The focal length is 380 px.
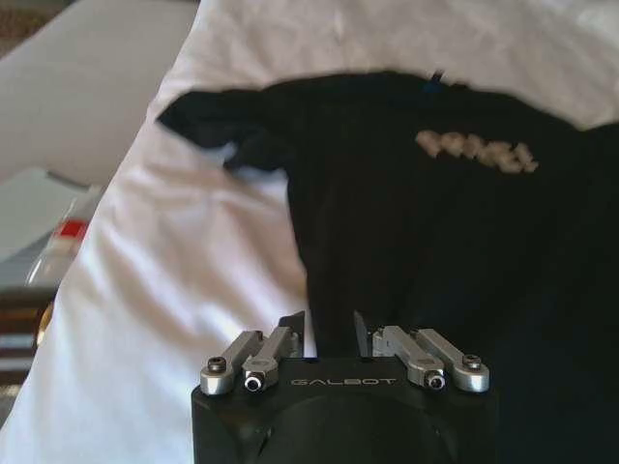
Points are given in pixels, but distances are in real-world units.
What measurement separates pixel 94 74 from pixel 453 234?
931mm

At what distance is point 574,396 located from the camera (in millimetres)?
274

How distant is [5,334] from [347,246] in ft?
0.927

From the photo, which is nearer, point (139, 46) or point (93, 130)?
point (93, 130)

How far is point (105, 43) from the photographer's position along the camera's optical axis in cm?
104.8

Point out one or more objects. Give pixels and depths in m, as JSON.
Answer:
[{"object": "black cloth", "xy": [435, 251], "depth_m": 0.348}]

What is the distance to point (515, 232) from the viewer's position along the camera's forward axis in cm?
37.7

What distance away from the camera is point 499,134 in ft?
1.697

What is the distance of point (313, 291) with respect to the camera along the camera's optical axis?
12.15 inches

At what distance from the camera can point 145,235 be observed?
331 mm

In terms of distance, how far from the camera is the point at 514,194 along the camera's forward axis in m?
0.421

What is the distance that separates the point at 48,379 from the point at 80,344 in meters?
0.026

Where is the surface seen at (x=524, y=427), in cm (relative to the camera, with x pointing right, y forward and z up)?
(14.5, 25.8, -13.0)

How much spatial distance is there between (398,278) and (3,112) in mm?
846

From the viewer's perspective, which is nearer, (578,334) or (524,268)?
(578,334)

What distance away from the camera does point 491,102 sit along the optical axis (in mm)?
593

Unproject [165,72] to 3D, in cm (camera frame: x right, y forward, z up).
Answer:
(-37.3, 96.8, 42.4)
